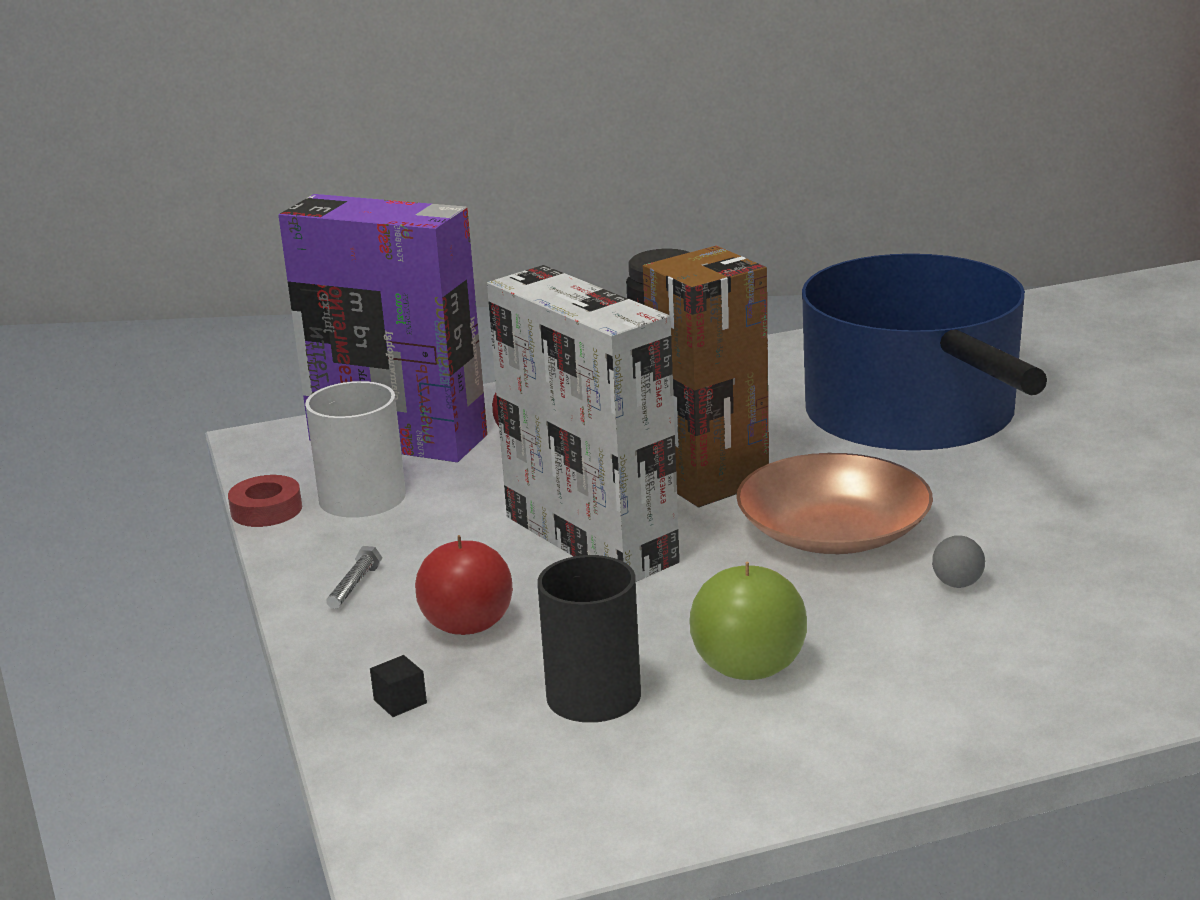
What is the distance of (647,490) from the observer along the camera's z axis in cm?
134.3

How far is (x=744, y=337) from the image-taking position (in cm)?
143.6

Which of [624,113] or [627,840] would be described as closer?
[627,840]

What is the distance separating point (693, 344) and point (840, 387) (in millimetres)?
207

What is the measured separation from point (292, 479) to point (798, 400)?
484mm

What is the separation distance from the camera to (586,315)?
1.307 meters

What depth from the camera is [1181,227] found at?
3877mm

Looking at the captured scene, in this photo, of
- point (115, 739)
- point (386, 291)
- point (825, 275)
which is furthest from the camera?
point (115, 739)

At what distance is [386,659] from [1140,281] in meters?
1.021

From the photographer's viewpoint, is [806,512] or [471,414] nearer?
[806,512]

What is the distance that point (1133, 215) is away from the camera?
386.8 cm

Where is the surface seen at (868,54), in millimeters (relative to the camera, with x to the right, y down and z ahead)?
(574, -846, 3730)

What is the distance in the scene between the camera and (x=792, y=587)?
122.2 cm

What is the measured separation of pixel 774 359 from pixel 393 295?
16.73 inches

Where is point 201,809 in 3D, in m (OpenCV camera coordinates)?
(-0.538, 0.485, 2.353)

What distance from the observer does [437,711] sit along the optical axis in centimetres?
122.1

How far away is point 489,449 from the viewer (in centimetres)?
159.9
